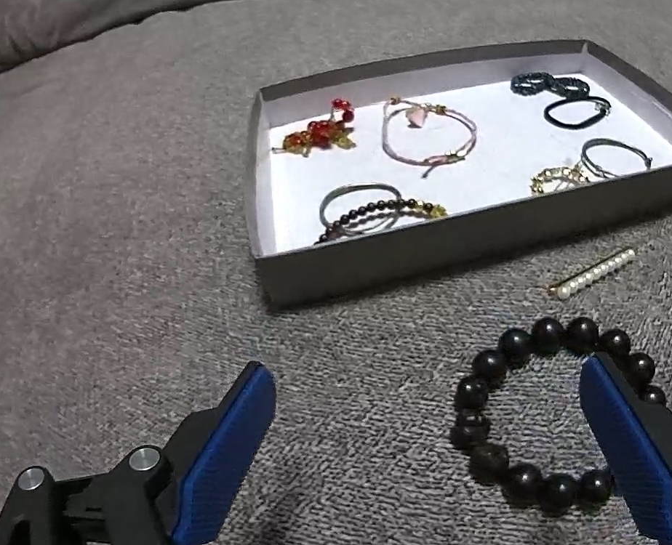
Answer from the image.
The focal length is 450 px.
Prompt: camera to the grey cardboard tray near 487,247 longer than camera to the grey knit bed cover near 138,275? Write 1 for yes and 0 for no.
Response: 0

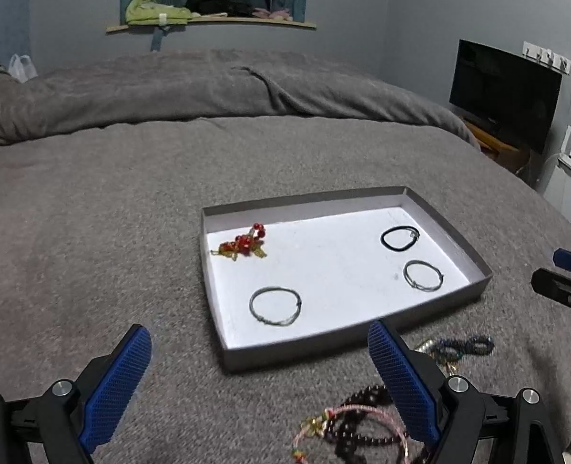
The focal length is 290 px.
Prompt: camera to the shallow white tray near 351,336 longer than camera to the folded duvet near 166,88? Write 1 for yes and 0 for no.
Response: 0

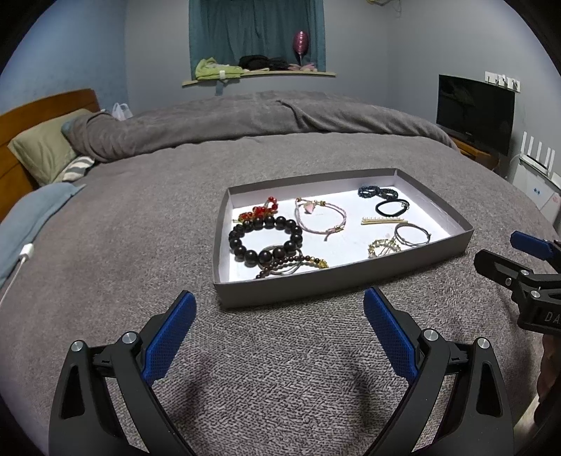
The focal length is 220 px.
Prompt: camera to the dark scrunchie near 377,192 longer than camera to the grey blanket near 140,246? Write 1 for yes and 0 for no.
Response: 1

